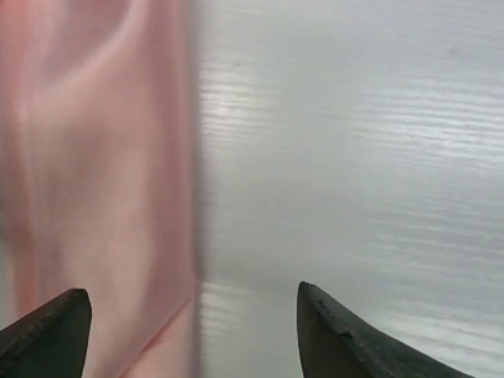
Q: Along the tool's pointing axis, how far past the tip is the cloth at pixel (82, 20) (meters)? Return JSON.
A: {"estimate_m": 0.12}
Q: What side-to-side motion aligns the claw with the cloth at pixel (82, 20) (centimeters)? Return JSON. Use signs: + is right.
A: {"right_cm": -5}
